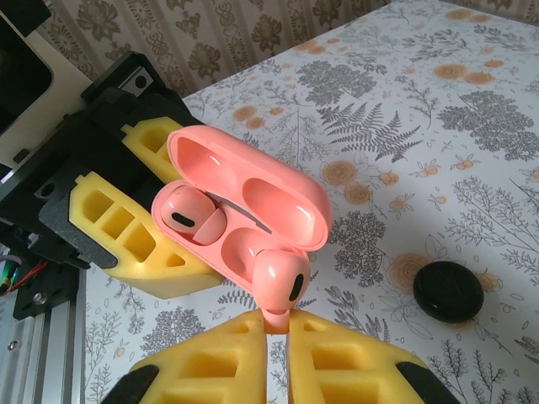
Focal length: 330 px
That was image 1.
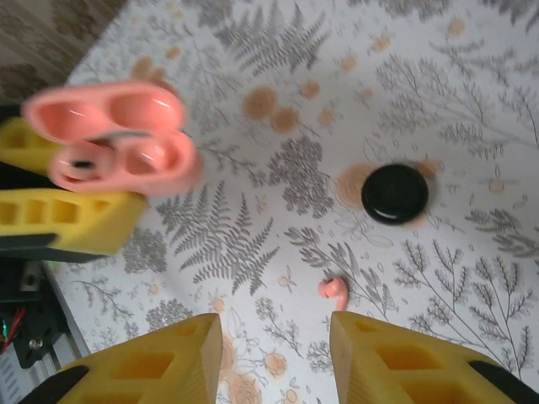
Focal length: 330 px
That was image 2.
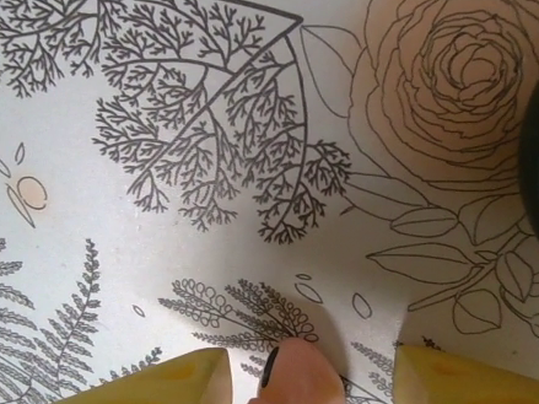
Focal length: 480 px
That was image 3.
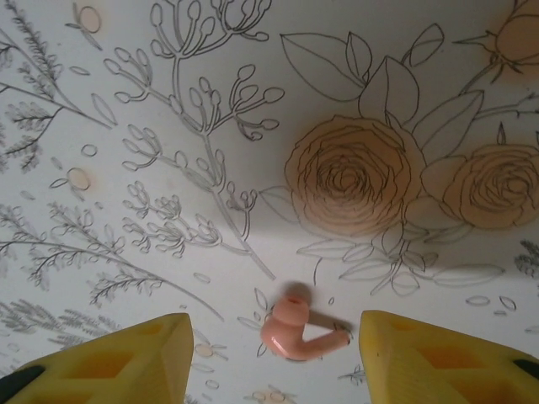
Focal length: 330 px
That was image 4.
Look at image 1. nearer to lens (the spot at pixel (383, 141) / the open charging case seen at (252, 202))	The open charging case seen at (252, 202).
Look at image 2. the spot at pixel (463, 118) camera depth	0.260 meters.
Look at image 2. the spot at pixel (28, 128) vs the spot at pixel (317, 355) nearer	The spot at pixel (28, 128).
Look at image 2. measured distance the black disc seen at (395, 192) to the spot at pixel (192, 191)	0.208 meters.
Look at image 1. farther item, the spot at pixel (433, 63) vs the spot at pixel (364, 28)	The spot at pixel (364, 28).
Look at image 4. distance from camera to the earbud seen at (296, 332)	0.115 meters.
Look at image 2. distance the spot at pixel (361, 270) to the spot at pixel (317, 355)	0.074 meters.
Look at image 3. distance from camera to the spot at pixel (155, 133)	0.090 meters.
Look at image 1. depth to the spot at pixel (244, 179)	0.096 meters.
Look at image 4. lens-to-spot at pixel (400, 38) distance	0.081 meters.
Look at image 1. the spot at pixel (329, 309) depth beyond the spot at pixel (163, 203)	0.178 meters.
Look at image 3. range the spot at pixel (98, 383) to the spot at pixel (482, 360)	0.089 meters.
